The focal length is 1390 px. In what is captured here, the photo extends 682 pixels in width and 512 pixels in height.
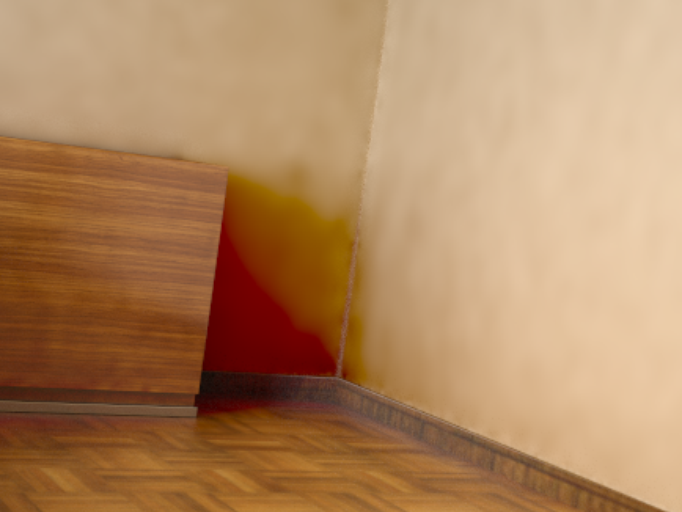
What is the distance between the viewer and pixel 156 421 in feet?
15.8

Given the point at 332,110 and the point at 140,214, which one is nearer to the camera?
the point at 140,214

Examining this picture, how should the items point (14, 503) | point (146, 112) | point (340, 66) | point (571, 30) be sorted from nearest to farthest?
point (14, 503) → point (571, 30) → point (146, 112) → point (340, 66)

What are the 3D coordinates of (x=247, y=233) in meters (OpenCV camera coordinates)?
(-0.36, -0.09, 5.47)

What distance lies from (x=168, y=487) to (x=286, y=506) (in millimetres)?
334

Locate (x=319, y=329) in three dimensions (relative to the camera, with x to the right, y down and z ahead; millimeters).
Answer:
(-84, 293, 5664)

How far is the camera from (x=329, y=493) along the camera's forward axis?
408cm

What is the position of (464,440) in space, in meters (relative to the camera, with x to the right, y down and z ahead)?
(0.43, 0.64, 4.87)

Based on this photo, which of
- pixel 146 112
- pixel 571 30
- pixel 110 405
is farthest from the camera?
pixel 146 112

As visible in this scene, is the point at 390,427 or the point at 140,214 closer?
the point at 140,214

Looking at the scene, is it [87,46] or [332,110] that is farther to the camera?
[332,110]

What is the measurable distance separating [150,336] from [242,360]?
2.39ft

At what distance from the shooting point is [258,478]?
4169 millimetres

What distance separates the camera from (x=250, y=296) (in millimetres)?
5507

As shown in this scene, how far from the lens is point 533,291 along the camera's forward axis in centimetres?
460

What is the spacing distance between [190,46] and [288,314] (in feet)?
3.74

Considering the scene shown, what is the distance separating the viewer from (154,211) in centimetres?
482

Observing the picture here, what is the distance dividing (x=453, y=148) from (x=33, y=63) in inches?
61.0

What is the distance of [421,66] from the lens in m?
5.36

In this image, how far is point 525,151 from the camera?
15.4 ft

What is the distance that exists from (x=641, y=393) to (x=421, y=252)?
1.37m

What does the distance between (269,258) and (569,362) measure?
155 centimetres

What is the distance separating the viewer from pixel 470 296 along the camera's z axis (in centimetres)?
493
